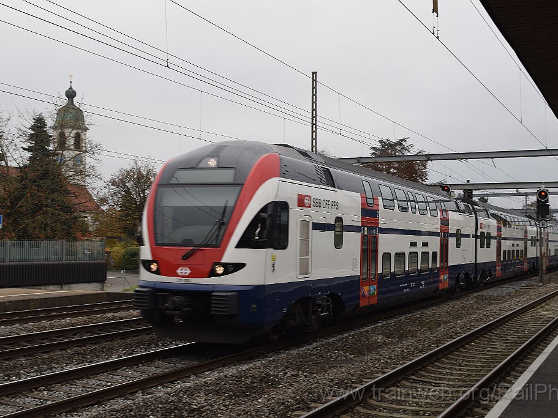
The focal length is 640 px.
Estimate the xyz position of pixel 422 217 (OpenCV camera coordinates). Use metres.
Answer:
(4.20, 0.25, 18.56)

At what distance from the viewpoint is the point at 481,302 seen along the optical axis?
2124 cm

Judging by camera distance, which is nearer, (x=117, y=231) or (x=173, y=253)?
(x=173, y=253)

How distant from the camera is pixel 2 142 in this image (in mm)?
34013

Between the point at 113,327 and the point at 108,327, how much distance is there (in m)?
0.19

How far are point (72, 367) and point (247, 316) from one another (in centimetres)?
282

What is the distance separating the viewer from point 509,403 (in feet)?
23.7

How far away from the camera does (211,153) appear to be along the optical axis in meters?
11.5

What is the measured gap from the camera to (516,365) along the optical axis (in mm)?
10091

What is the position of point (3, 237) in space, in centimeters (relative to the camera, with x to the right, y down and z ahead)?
(-1493, 156, 3442)

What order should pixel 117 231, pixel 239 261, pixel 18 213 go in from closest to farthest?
1. pixel 239 261
2. pixel 18 213
3. pixel 117 231

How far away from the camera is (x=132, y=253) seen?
151 feet

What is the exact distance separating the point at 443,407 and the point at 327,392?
58.8 inches

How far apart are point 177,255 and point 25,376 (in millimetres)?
2922

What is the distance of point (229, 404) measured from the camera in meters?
7.69

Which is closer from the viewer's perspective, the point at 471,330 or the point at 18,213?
the point at 471,330

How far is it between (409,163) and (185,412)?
151 ft

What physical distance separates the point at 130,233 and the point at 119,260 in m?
10.0

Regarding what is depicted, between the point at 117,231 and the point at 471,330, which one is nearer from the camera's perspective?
the point at 471,330

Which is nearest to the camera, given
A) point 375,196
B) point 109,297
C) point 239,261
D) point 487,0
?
point 487,0

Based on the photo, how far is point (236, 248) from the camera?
10.3m

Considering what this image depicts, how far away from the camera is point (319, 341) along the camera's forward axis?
12565 mm

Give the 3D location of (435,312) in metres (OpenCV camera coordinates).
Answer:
(4.40, 2.90, 17.87)
